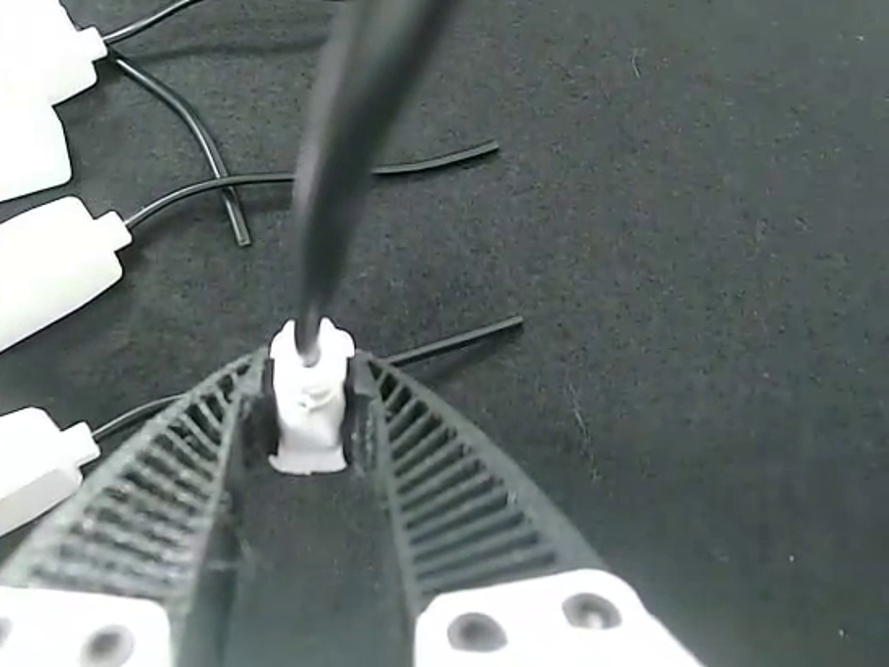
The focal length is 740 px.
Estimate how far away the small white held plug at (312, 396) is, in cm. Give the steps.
Real size ≈ 1.1 cm
Edge pixels: (275, 396), (343, 396)
Size in pixels = 343 − 275 = 68 px
Distance = focal length × real size ÷ size in pixels = 740 × 1.1 ÷ 68 = 12.0 cm
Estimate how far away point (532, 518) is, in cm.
8.9
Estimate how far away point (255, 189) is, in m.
0.251
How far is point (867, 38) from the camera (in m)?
0.282
